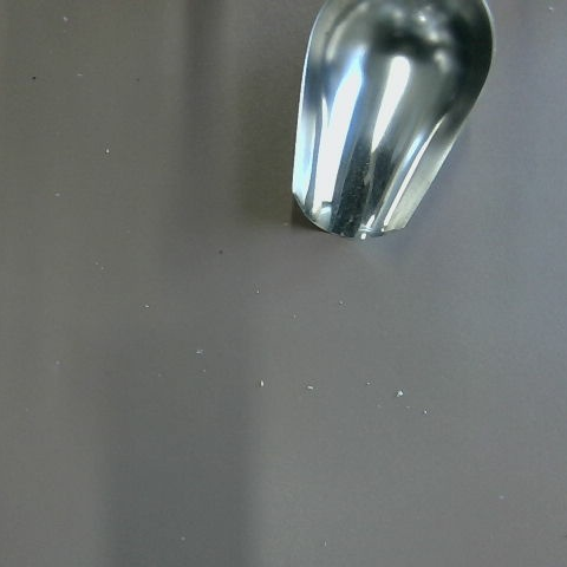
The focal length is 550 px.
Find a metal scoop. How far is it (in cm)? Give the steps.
Position in the image: (396, 70)
Endpoints: (300, 105), (462, 124)
Apparent span = √((462 − 300)² + (124 − 105)²) = 163 px
Real span ≈ 8.9 cm
Depth = focal length × real span ÷ apparent span = 550 × 8.9 ÷ 163 = 30.0 cm
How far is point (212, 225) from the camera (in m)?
0.339
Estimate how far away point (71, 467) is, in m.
0.339
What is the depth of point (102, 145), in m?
0.348
